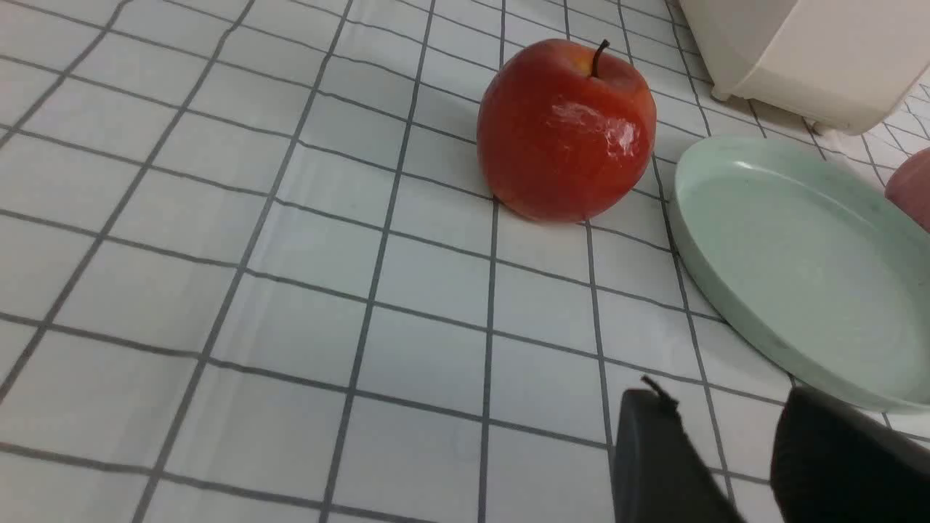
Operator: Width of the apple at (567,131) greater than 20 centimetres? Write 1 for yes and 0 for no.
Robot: 0
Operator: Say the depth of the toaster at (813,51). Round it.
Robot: Approx. 40 centimetres
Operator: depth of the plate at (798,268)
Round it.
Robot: Approx. 35 centimetres
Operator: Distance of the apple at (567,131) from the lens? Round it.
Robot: Approx. 26 centimetres
